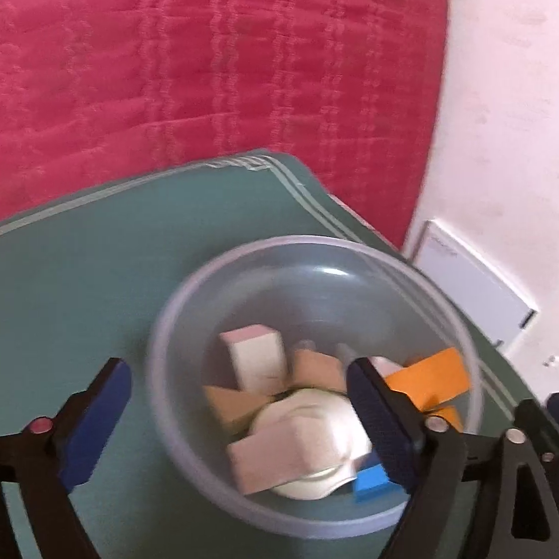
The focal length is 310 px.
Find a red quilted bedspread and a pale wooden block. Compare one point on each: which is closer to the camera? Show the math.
Red quilted bedspread: pixel (25, 64), depth ≈ 25.0 cm
Pale wooden block: pixel (256, 347), depth ≈ 18.9 cm
Comparison: 18.9 < 25.0
Closer to the camera: pale wooden block
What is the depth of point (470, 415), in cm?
13.7
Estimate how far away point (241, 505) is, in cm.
11.6
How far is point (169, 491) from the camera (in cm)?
14.8
